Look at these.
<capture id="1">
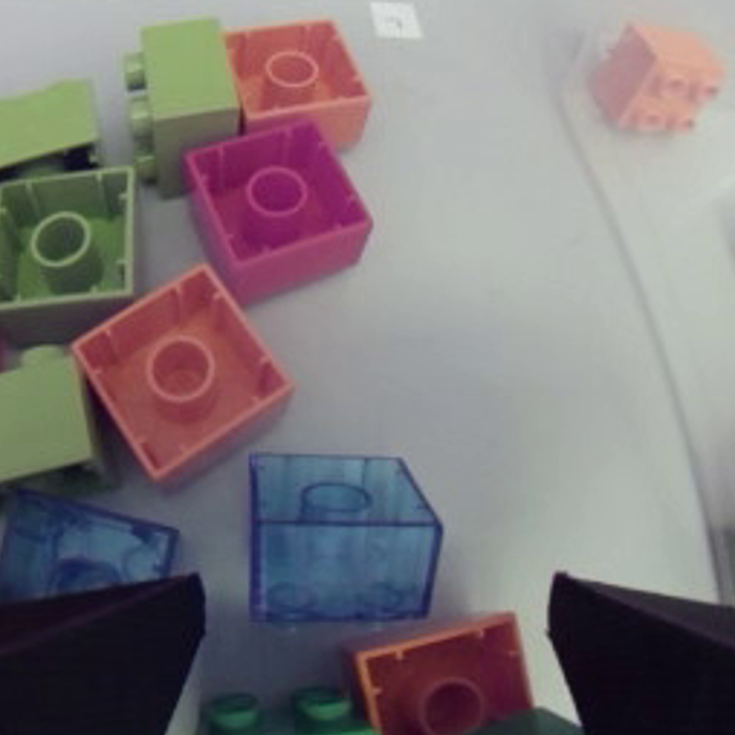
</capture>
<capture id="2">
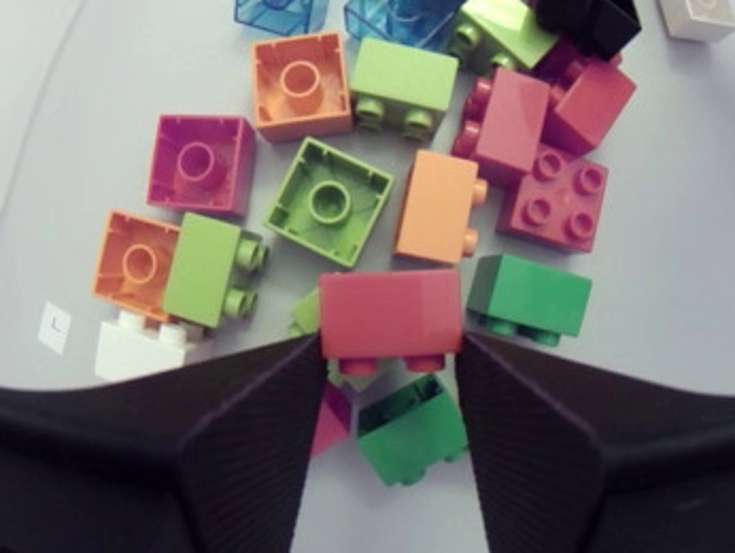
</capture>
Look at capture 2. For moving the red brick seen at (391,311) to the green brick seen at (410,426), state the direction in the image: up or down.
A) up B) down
B) down

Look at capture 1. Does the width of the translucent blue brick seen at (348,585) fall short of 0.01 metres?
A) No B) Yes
A) No

